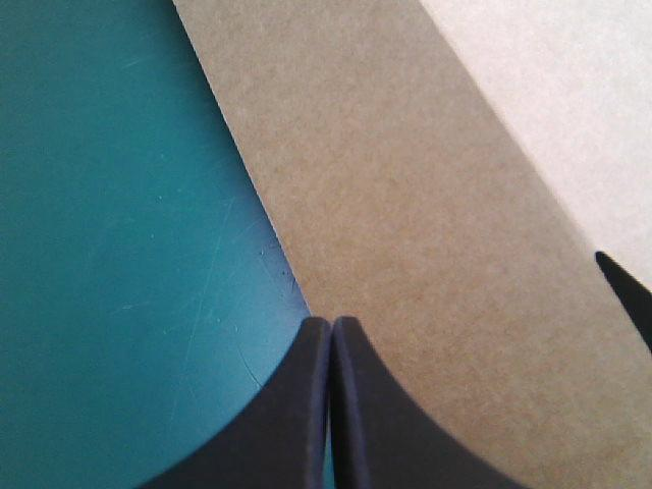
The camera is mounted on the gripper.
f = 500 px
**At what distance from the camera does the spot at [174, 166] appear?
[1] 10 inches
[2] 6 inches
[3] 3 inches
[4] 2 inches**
1

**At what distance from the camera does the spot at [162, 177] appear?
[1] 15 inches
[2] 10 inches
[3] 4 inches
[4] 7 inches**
2

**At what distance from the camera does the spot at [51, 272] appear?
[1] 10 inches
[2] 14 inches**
1

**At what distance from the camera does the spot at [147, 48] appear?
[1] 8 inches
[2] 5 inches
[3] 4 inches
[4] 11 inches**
4

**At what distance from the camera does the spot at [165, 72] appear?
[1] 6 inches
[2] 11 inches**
2

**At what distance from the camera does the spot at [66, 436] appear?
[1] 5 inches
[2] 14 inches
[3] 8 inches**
3

